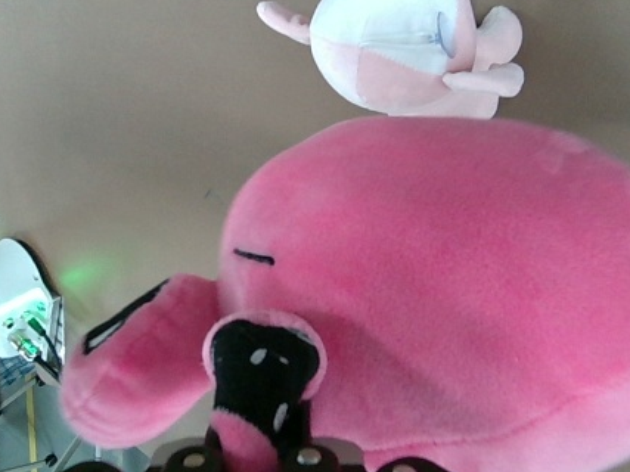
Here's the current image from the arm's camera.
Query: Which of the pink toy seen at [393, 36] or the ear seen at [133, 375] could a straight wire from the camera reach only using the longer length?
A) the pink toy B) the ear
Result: A)
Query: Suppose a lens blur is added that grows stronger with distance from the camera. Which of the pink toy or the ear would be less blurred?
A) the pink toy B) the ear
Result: B)
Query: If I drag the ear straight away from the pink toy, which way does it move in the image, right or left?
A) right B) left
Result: B)
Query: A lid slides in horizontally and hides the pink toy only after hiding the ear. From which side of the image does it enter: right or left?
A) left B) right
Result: A)
